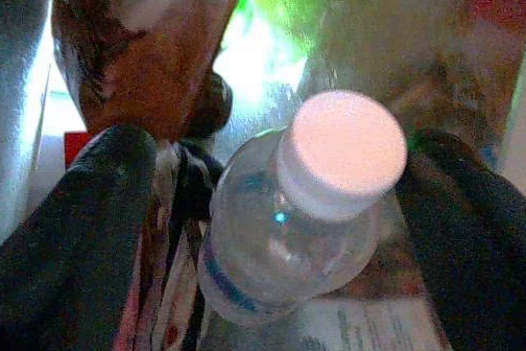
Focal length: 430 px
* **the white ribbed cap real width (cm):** 2
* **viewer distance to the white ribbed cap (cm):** 9
